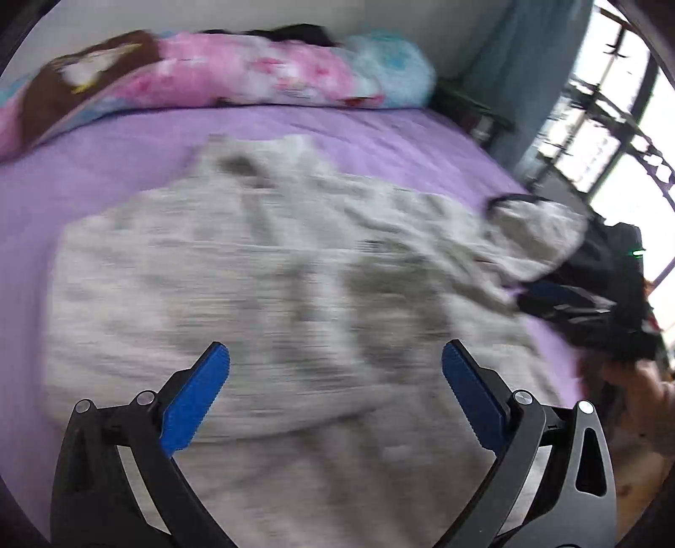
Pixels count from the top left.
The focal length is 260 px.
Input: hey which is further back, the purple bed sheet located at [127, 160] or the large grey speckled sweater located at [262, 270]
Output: the purple bed sheet
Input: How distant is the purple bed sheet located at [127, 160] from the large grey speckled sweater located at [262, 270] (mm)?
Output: approximately 364 mm
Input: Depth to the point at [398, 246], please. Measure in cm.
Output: approximately 35.2 cm
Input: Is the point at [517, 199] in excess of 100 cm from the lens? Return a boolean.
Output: false
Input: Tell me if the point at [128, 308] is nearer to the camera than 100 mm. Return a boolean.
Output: false
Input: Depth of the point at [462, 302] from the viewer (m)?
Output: approximately 0.316 m
